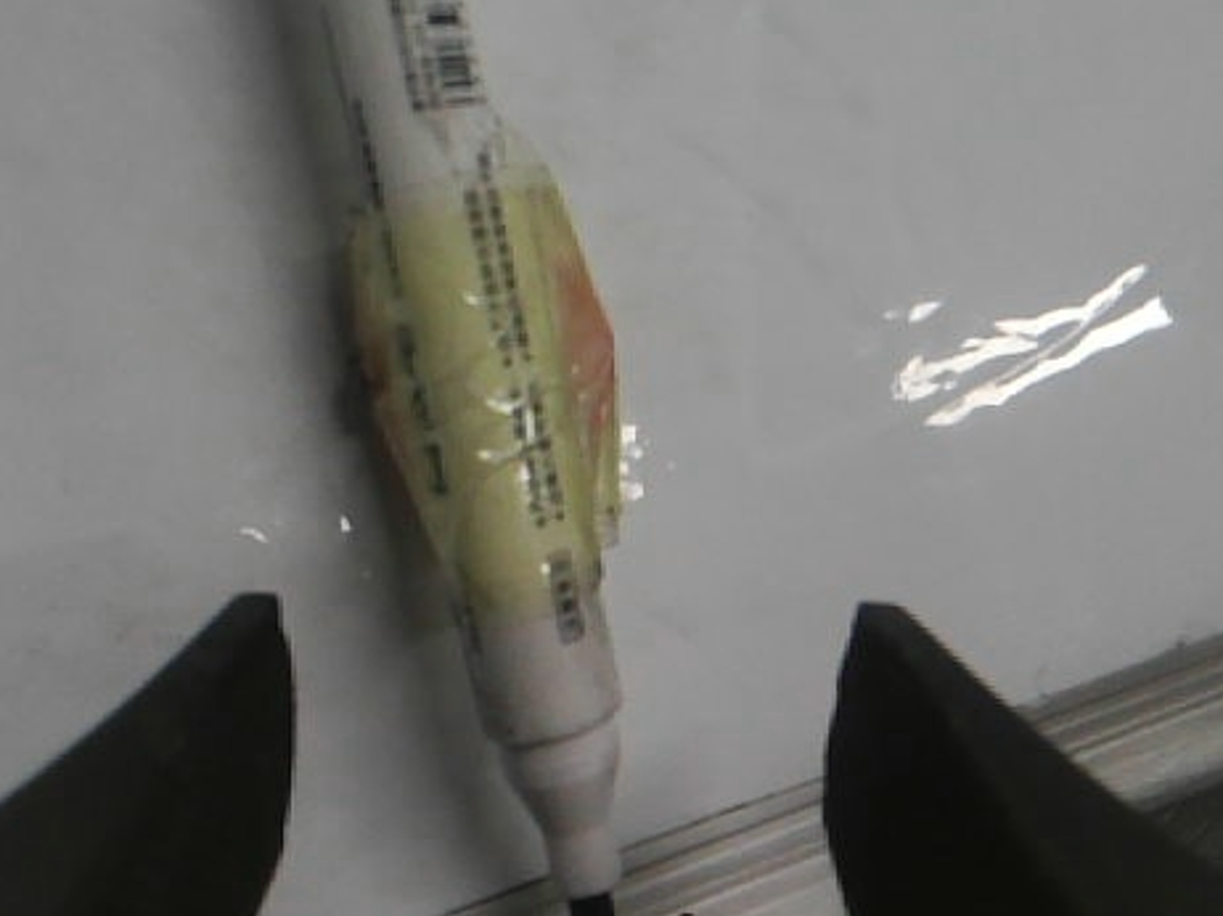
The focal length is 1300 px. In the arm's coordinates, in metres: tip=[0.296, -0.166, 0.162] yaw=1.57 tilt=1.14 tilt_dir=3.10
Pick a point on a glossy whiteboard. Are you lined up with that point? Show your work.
Glossy whiteboard: pixel (962, 80)
Where the gripper would land, going straight down: (523, 861)
Offset right in the picture: about 0.055 m
Offset up in the picture: about 0.098 m
Picture right, in the arm's axes = (cos(yaw), sin(yaw)) = (cos(1.57), sin(1.57)) = (0.001, 1.000)
Picture up, in the arm's axes = (-sin(yaw), cos(yaw)) = (-1.000, 0.001)
Move = offset right * picture right + offset up * picture up = 0.055 * (0.001, 1.000) + 0.098 * (-1.000, 0.001) = (-0.098, 0.055) m
New position = tip + move = (0.296, -0.166) + (-0.098, 0.055) = (0.198, -0.111) m
Length of the move = sqrt((-0.098)^2 + 0.055^2) = 0.112 m
Lined up (within 0.02 m)? 0.112 >= 0.02, so no
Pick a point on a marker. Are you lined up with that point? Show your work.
Marker: pixel (480, 321)
Where the gripper would land, going straight down: (523, 861)
Offset right in the picture: about -0.011 m
Offset up in the picture: about 0.036 m
Picture right, in the arm's axes = (cos(yaw), sin(yaw)) = (cos(1.57), sin(1.57)) = (0.001, 1.000)
Picture up, in the arm's axes = (-sin(yaw), cos(yaw)) = (-1.000, 0.001)
Move = offset right * picture right + offset up * picture up = -0.011 * (0.001, 1.000) + 0.036 * (-1.000, 0.001) = (-0.036, -0.011) m
New position = tip + move = (0.296, -0.166) + (-0.036, -0.011) = (0.260, -0.177) m
Length of the move = sqrt((-0.036)^2 + (-0.011)^2) = 0.038 m
Lined up (within 0.02 m)? 0.038 >= 0.02, so no
